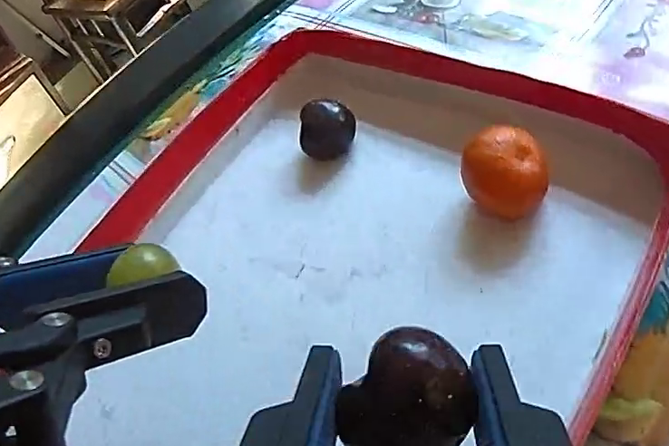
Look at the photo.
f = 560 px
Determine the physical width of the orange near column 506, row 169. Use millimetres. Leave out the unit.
33
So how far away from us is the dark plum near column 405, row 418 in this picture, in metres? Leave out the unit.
0.099
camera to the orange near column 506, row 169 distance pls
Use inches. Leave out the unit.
7.5
